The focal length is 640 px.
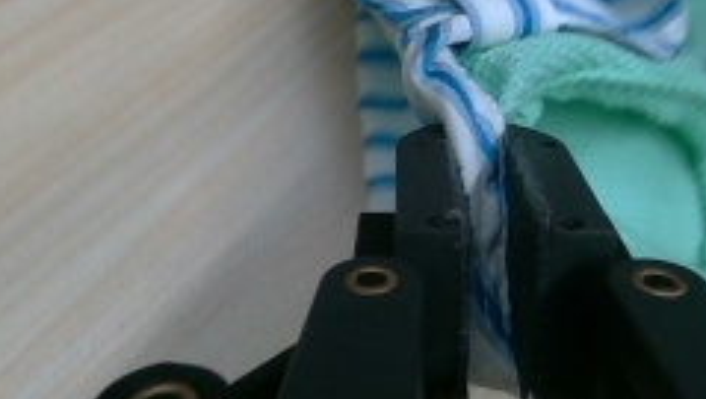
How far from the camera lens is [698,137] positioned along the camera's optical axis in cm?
14.8

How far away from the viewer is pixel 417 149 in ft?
0.323

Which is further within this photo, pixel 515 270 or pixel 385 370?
pixel 515 270

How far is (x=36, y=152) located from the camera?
0.162 meters

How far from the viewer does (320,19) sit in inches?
7.14

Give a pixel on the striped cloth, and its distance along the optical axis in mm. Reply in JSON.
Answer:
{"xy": [444, 7], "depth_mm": 131}

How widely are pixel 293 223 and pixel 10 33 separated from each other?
92mm

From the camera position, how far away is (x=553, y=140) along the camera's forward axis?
95mm

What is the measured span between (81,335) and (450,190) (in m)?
0.098

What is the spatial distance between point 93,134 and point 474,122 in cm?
10.4

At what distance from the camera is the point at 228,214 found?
0.519ft

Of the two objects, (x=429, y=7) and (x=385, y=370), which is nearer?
(x=385, y=370)

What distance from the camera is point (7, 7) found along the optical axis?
0.178m

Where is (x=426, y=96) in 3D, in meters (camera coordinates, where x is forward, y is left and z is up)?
(0.108, -0.013, 0.018)

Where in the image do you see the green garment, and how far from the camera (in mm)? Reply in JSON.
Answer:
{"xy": [680, 169], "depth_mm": 152}

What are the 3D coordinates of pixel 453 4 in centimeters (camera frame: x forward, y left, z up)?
(13.2, -2.2, 4.2)

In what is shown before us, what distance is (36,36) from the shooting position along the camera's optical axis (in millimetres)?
175
